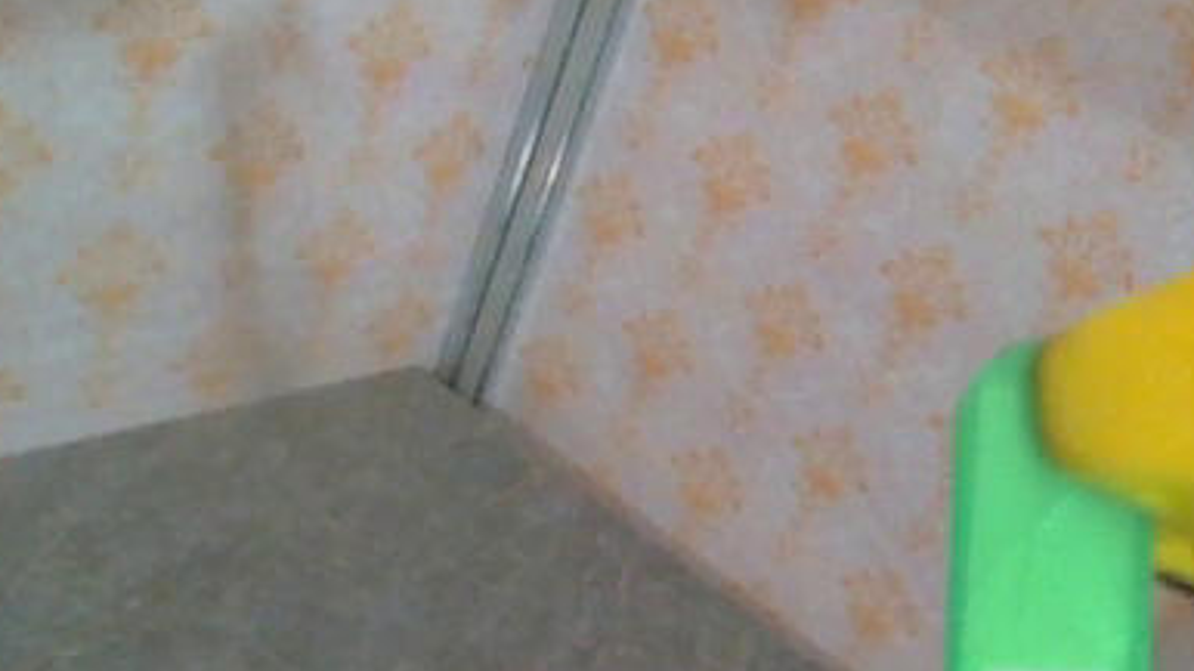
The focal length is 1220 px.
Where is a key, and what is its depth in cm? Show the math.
Location: (1050, 539)
Edge pixels: (948, 570), (1152, 570)
Size in the image = 1152 − 948 = 204 px
True size ≈ 2.2 cm
Depth = focal length × true size / size in the image = 1220 × 2.2 / 204 = 13.2 cm
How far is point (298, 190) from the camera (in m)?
0.67
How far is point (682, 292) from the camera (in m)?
0.78
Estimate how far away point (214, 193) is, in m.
0.62
